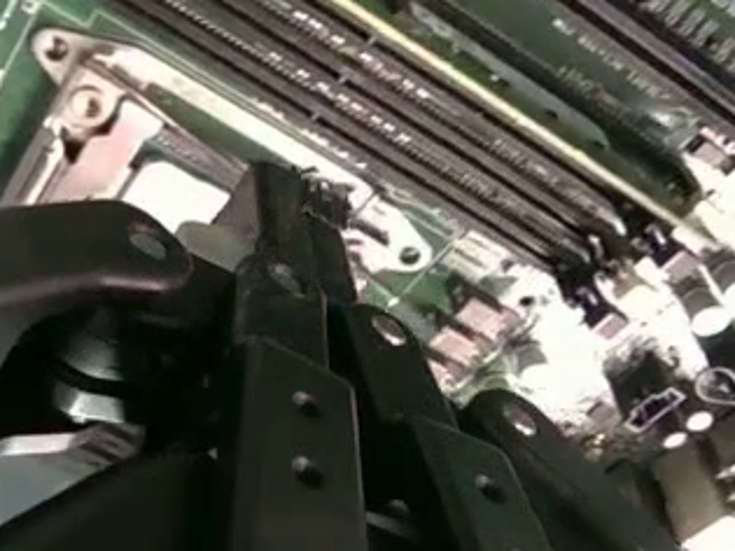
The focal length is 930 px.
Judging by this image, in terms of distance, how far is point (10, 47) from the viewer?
0.188 m

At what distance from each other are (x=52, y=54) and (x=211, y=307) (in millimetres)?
102

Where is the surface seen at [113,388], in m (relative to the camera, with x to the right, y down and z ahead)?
(-0.030, 0.013, 0.107)

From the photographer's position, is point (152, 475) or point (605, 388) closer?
point (152, 475)

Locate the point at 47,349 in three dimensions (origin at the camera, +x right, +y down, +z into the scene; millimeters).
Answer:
(-37, 9, 103)

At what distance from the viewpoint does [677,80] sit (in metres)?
0.191

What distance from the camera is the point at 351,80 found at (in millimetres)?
194

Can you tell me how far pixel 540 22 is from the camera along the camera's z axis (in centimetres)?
19.2

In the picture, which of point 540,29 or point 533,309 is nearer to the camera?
point 540,29

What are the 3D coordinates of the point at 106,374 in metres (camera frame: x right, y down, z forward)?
(-0.031, 0.012, 0.106)

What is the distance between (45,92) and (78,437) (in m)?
0.115

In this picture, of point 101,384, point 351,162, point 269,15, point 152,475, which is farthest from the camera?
point 351,162

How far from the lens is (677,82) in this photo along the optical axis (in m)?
0.191

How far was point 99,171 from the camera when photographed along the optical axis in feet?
0.650

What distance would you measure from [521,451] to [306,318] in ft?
0.100

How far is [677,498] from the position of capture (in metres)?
0.254

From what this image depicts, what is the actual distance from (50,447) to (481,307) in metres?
0.140

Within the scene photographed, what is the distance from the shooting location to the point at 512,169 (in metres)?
0.208

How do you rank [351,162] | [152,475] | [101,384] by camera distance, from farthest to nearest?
[351,162]
[101,384]
[152,475]

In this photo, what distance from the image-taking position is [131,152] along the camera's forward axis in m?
0.195

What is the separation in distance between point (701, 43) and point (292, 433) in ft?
0.477

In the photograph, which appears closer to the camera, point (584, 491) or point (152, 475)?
point (152, 475)

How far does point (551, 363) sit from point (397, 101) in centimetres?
8.4
